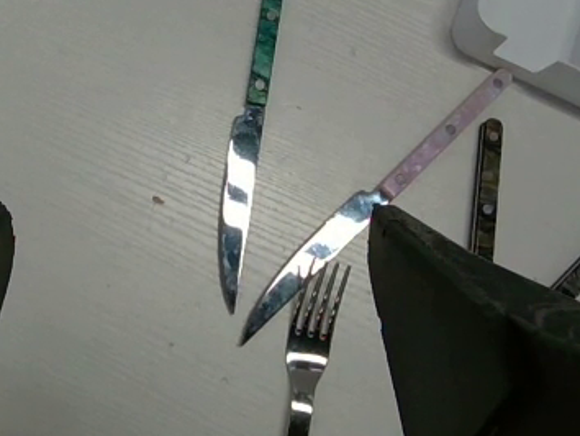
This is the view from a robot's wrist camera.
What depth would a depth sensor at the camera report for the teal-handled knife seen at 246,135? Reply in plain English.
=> Roughly 15.0 inches from the viewpoint.
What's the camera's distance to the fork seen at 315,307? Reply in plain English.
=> 14.1 inches, roughly.
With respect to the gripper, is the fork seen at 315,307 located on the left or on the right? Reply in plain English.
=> That's right.
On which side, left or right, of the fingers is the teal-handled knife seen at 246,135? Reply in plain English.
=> Right, as far as I can tell.
